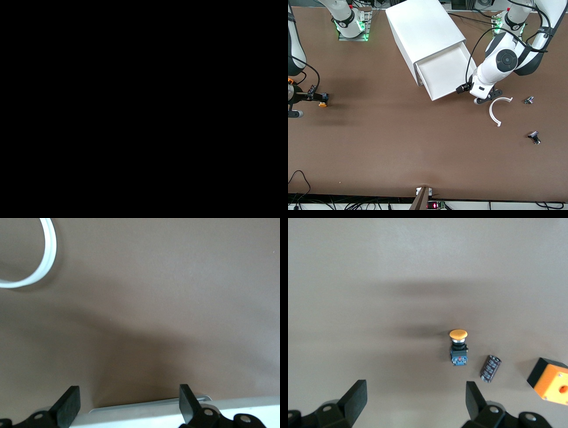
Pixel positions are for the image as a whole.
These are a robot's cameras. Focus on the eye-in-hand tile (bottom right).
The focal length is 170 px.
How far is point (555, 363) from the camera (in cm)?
41.1
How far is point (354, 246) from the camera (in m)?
0.328
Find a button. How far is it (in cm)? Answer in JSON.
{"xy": [458, 346], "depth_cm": 37.5}
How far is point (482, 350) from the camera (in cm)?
41.1
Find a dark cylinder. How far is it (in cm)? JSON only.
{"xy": [490, 369], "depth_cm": 40.0}
